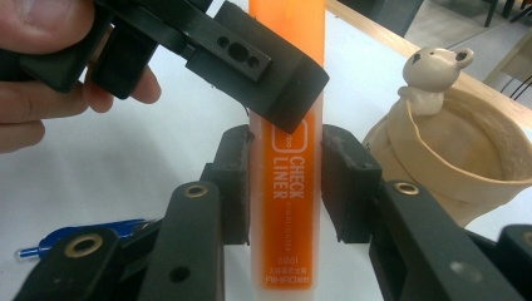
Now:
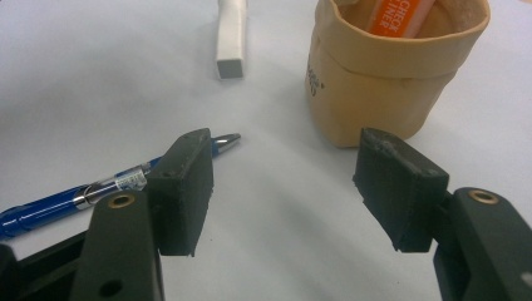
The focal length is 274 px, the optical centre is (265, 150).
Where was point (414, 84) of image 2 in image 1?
[468, 207]
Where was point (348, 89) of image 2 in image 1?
hidden
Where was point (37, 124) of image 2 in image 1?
[97, 142]
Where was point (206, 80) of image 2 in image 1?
hidden
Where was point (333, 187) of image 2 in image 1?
[370, 272]
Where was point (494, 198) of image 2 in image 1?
on the gripper
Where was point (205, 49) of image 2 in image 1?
hidden
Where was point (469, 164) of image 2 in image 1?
hidden
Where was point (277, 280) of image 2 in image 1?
out of view
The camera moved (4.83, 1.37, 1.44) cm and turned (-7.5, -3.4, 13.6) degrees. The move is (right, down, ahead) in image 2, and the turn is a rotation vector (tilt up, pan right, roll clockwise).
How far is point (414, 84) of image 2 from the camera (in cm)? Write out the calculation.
Match in image 1: (468, 207)
Lens distortion: small
Corrected for the turn = (468, 207) rotated by (7.5, 3.4, -13.6) degrees = (497, 120)
Shift in x = 497 - 414 = 83 px
Pixels from centre = 497 - 265 = 232 px
Depth = (focal length × move right - pixels from centre × move ahead) / shift = (274 × 4.83 - 232 × 1.44) / 83 = (1323.42 - 334.08) / 83 = 989.34 / 83 = 11.9 cm
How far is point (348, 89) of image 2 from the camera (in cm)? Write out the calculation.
Match in image 1: hidden, so can't triangulate
Depth ≈ 12.7 cm
